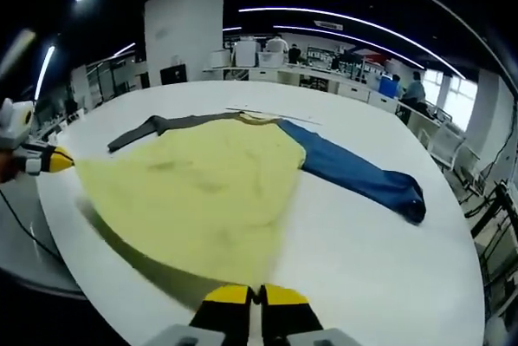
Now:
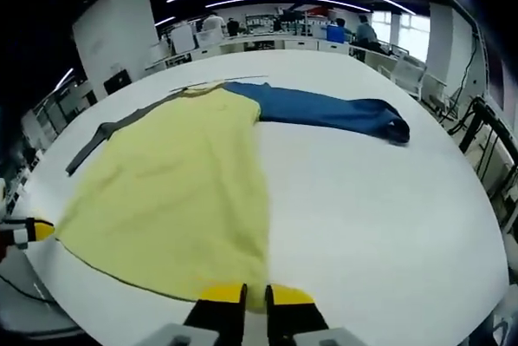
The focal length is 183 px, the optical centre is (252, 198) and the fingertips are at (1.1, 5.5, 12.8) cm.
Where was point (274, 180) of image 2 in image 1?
[300, 229]
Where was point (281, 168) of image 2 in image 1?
[309, 220]
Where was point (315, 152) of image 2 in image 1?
[340, 214]
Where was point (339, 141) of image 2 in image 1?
[363, 209]
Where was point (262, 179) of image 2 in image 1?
[286, 225]
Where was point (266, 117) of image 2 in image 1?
[307, 167]
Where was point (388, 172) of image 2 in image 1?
[395, 246]
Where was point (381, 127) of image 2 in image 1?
[403, 204]
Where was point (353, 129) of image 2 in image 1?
[378, 200]
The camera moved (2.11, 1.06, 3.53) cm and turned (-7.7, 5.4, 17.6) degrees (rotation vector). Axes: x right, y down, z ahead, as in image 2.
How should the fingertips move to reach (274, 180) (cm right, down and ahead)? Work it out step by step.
In image 1: (300, 229)
Lens distortion: too large to triangulate
Estimated depth ≈ 17.7 cm
Right of the camera = (x − centre x) × depth / focal length = (274 − 252) × 17.7 / 183 = 2.1 cm
Down from the camera = (y − centre y) × depth / focal length = (180 − 198) × 17.7 / 183 = -1.7 cm
From the fingertips = (right, down, depth) − fingertips = (2.1, -1.7, 17.7) − (1.1, 5.5, 12.8) = (1.0, -7.2, 4.9) cm
Would the fingertips close on that exact spot? no
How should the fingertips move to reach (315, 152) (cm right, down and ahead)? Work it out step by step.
In image 1: (340, 214)
Lens distortion: too large to triangulate
Estimated depth ≈ 19.6 cm
Right of the camera ≈ 7.2 cm
Down from the camera ≈ -5.3 cm
From the fingertips = (right, down, depth) − fingertips = (7.2, -5.3, 19.6) − (1.1, 5.5, 12.8) = (6.1, -10.8, 6.8) cm
Would the fingertips close on that exact spot? no
